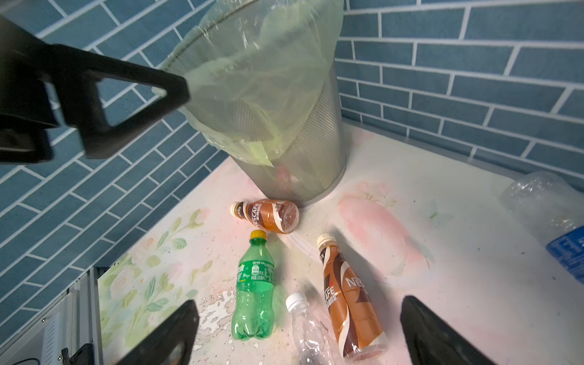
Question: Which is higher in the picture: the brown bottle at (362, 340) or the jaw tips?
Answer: The jaw tips are higher in the picture.

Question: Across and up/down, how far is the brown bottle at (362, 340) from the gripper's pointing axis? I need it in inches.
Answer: Shift 3.0in right and 6.4in down.

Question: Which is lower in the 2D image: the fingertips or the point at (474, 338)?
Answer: The point at (474, 338) is lower in the 2D image.

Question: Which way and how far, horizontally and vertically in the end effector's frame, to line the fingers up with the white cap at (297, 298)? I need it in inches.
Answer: The gripper should go 0.1in right and 7.4in down.

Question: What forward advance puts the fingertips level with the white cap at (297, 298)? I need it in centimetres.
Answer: 14.8cm from the fingertips.

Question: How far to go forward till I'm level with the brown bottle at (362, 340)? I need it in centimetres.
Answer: 7.7cm ahead.

